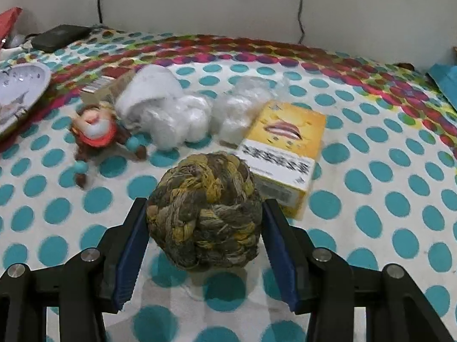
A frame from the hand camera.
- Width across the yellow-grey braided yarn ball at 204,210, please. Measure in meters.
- roughly 0.050 metres
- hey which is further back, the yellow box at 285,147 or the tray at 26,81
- the tray
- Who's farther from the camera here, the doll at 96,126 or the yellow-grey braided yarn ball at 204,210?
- the doll
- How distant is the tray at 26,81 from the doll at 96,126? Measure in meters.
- roughly 0.276 metres
